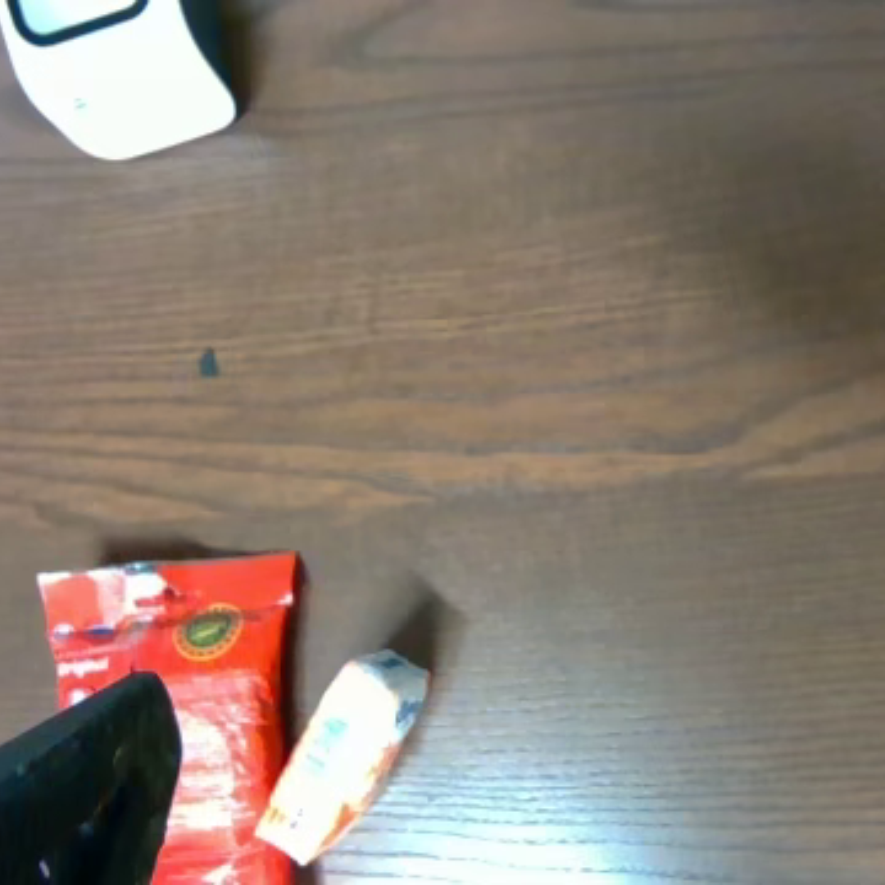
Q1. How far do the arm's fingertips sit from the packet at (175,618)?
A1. 12.0 inches

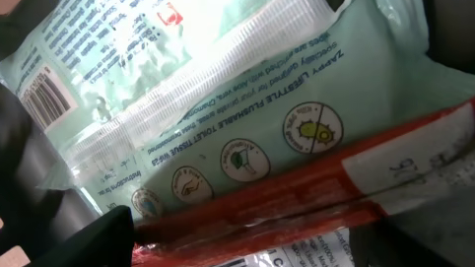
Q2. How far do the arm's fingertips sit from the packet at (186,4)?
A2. 2.5 inches

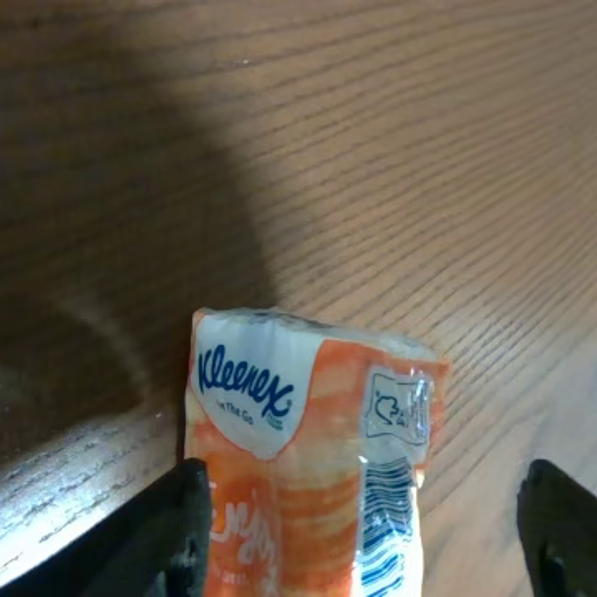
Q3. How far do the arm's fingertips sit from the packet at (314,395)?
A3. 1.0 inches

